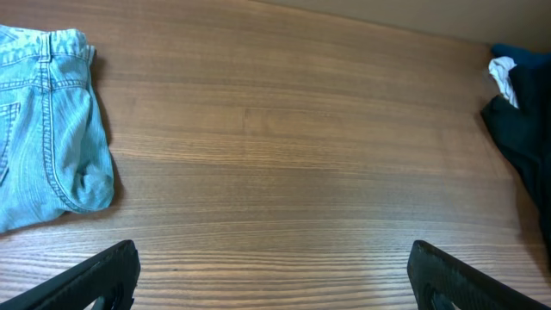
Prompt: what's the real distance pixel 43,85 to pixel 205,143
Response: Approximately 20.4 cm

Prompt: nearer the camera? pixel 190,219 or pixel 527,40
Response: Pixel 190,219

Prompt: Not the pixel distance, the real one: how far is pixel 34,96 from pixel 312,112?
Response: Approximately 37.9 cm

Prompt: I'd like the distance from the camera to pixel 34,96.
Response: Approximately 32.8 cm

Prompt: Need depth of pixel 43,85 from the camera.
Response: Approximately 33.5 cm

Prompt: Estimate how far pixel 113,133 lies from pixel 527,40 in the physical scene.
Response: Approximately 96.8 cm

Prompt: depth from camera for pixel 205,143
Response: Approximately 40.4 cm

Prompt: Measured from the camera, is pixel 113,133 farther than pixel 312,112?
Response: No

